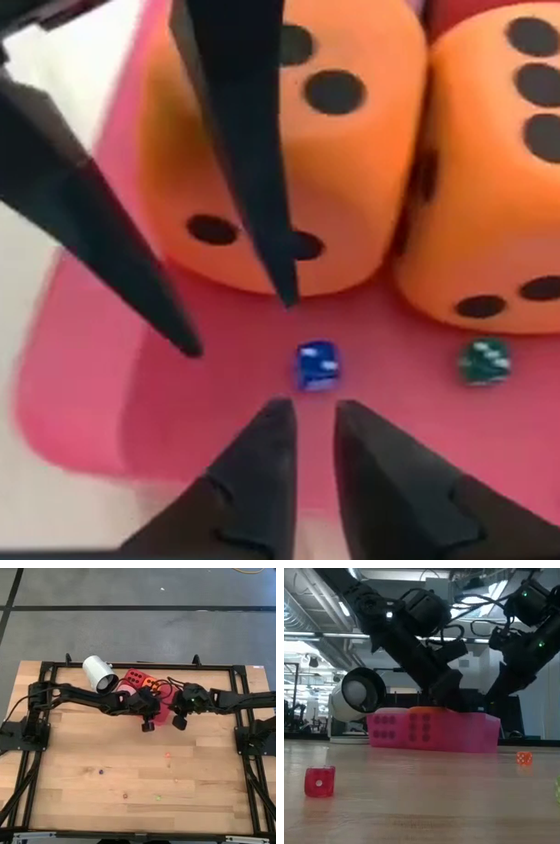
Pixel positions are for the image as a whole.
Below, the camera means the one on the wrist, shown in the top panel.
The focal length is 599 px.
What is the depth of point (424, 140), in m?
0.177
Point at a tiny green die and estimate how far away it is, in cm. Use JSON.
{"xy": [481, 364], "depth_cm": 20.4}
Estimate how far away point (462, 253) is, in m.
0.173
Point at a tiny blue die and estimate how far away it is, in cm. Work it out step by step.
Position in the image: (316, 364)
Endpoints: (318, 342), (318, 390)
Size in pixels = 390 - 342 = 48 px
Physical size ≈ 1.6 cm
Depth = focal length × physical size / size in pixels = 599 × 1.6 / 48 = 20.0 cm
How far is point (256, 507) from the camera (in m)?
0.066
